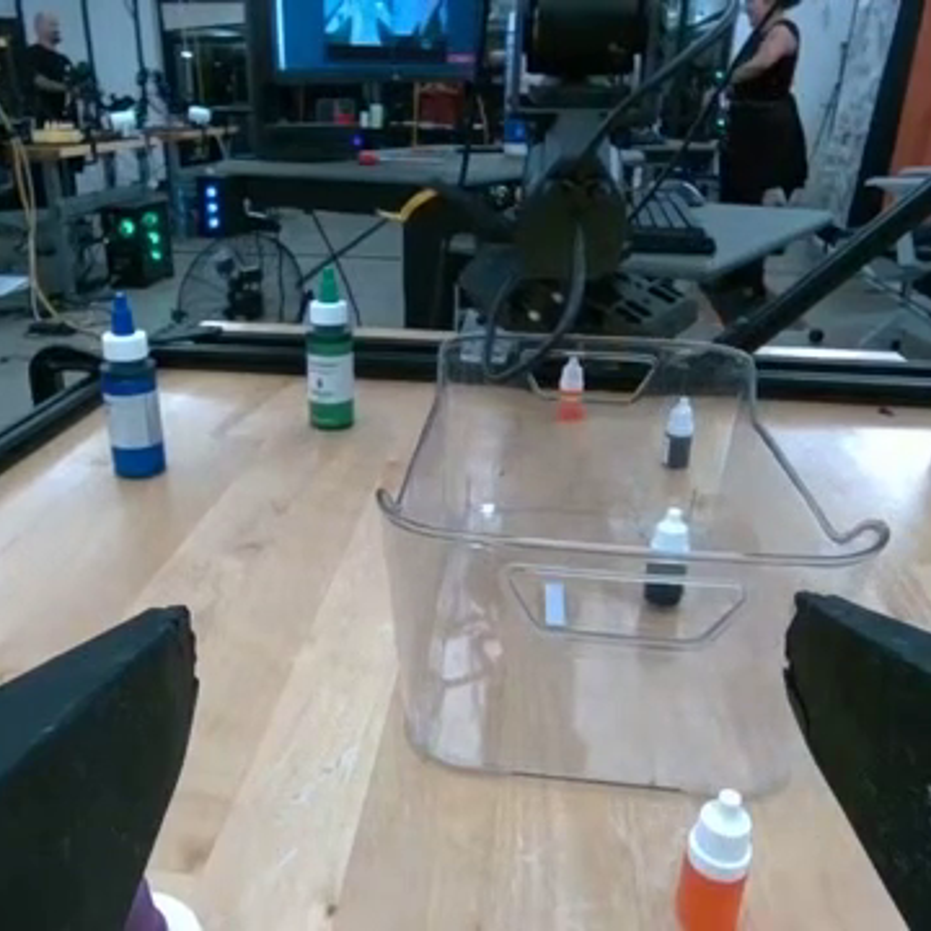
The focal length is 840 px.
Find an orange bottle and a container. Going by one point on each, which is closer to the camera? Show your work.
Orange bottle: pixel (720, 839), depth ~ 23.3 cm
Container: pixel (570, 684), depth ~ 27.7 cm
Depths: 23.3 < 27.7
Closer to the camera: orange bottle
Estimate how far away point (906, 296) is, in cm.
319.2
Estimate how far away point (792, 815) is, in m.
0.290
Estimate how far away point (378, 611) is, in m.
0.407
